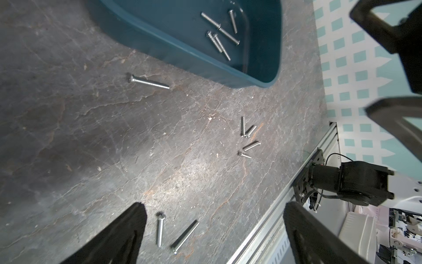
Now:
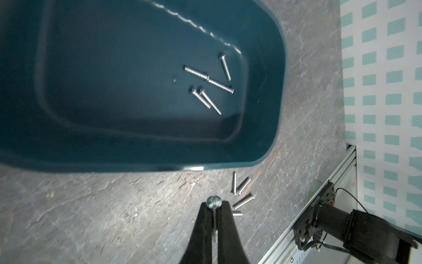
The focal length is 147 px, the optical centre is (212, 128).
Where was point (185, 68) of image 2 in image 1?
[202, 13]
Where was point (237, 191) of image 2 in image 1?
[246, 134]
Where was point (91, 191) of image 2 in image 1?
[128, 100]
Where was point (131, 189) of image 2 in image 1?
[161, 108]
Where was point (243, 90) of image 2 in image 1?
[246, 45]
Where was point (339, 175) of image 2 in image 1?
[326, 145]
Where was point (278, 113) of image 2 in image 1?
[279, 52]
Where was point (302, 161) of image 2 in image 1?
[295, 124]
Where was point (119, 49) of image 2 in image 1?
out of view
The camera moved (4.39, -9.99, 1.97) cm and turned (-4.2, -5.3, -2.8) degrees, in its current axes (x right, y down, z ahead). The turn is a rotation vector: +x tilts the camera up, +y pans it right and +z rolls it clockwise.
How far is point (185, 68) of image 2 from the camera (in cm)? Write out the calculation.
Same point in image 1: (202, 13)
Lens distortion: small, but non-square pixels can throw off triangulation
Depth by eye ~ 17.7 cm
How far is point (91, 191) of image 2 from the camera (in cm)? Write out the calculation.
Same point in image 1: (128, 100)
Lens distortion: small
Corrected for the turn = (128, 100) rotated by (4.2, 5.3, 2.8) degrees = (146, 87)
Parallax in y = 87 - 191 = -104 px
Pixels from centre = 87 - 128 = -41 px
Depth = (focal length * move down - pixels from centre * move ahead) / parallax = (147 * (-9.99) - (-41) * 1.97) / (-104) = (-1468.53 - (-80.77)) / (-104) = -1387.76 / (-104) = 13.3 cm
